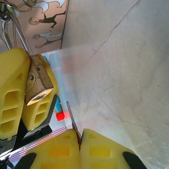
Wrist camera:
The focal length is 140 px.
Question: Give the 3D distance separating the spot at (117, 35) and the padlock at (38, 80).
Answer: The spot at (117, 35) and the padlock at (38, 80) sit about 0.054 m from each other.

Question: Give the 3D distance separating the spot at (146, 147) and the spot at (102, 118).
Answer: The spot at (146, 147) and the spot at (102, 118) sit about 0.054 m from each other.

Question: Give the 3D distance separating the spot at (1, 64) and the spot at (68, 86).
Answer: The spot at (1, 64) and the spot at (68, 86) sit about 0.176 m from each other.

Question: Give the 3D distance separating the spot at (29, 78) and the spot at (1, 86).
Answer: The spot at (29, 78) and the spot at (1, 86) sit about 0.018 m from each other.

Question: how far away is the spot at (1, 86) from the camera in this shot
Answer: The spot at (1, 86) appears at a camera distance of 0.078 m.

Question: From the camera, how far is the padlock at (38, 80)?
Answer: The padlock at (38, 80) appears at a camera distance of 0.088 m.

